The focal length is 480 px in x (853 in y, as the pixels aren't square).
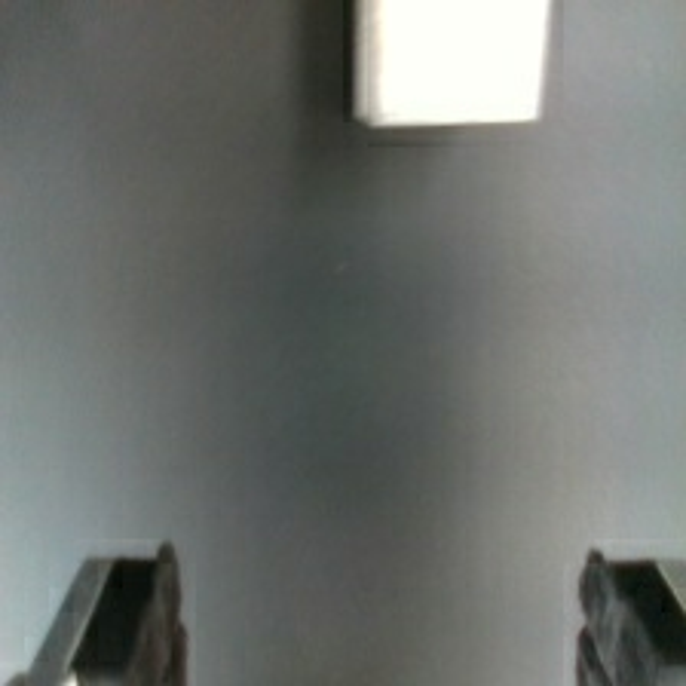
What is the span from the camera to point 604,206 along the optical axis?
0.128m

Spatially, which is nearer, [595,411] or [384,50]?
[384,50]

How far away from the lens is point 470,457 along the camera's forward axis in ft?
0.444

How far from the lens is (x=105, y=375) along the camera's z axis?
122 mm

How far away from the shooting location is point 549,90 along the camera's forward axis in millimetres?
121

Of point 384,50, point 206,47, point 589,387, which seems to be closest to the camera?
point 384,50

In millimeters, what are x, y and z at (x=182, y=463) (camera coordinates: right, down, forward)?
(-43, 19, 127)

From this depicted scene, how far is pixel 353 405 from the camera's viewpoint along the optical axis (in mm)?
130

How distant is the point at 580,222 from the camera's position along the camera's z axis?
12.8cm

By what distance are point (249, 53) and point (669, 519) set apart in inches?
5.55

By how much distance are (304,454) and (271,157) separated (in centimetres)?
4.5

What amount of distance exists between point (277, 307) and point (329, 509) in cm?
3.5

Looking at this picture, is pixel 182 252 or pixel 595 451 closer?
pixel 182 252

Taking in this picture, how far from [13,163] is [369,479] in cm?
9.7

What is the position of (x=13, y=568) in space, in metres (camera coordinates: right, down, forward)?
(-0.088, 0.034, 0.127)

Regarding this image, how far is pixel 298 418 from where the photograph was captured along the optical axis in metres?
0.128

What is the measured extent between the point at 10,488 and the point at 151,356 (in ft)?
0.135

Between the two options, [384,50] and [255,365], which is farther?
[255,365]

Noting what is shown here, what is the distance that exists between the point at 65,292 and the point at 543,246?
12.0 cm

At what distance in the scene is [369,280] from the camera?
125 millimetres

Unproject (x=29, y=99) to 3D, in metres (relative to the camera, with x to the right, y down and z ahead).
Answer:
(-0.072, -0.030, 0.110)

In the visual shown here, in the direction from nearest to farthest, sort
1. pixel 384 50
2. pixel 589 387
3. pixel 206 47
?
pixel 384 50, pixel 206 47, pixel 589 387

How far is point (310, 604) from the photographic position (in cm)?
13.7
